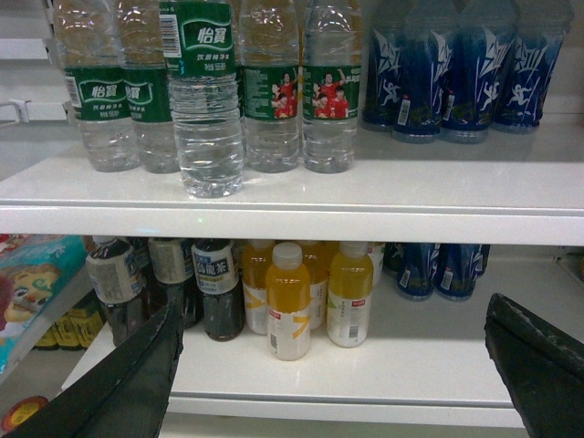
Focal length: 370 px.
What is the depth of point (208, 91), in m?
0.316
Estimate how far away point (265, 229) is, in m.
0.357
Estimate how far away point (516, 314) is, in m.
0.087
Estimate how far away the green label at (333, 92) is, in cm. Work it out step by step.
True size ≈ 5.7 cm
Opposite edges: (304, 92), (358, 92)
Size in the image = 358 - 304 = 54 px
Distance = focal length × true size / size in the image = 370 × 5.7 / 54 = 39.1 cm
